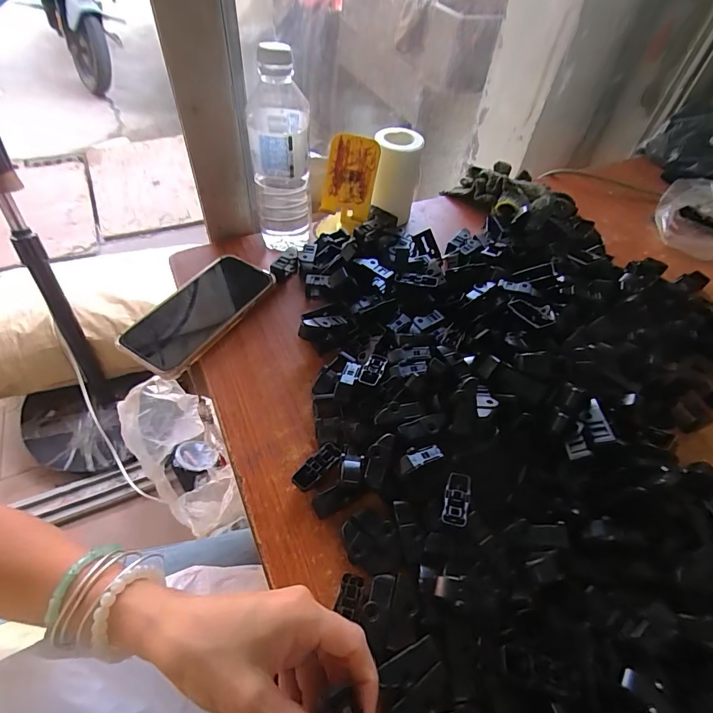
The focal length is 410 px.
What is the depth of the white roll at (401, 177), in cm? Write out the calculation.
Endpoints: (403, 127), (398, 225)
Physical size ≈ 13.3 cm
Apparent size = √((403 − 398)² + (225 − 127)²) = 98 px
Distance from the camera = focal length × physical size / apparent size = 410 × 13.3 / 98 = 55.6 cm
